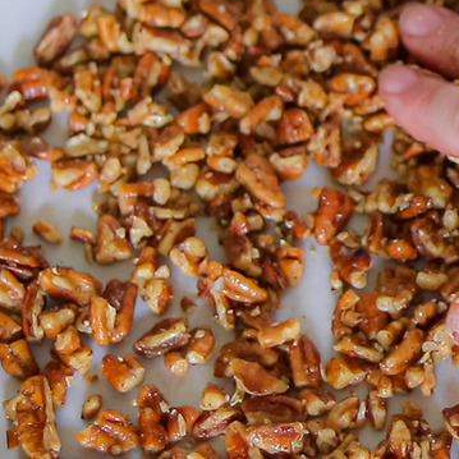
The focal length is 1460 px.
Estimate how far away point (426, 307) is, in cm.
39.3
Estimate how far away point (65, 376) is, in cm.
38.8
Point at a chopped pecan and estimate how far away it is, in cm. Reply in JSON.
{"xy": [110, 434], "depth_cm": 38.1}
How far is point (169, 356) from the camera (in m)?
0.39
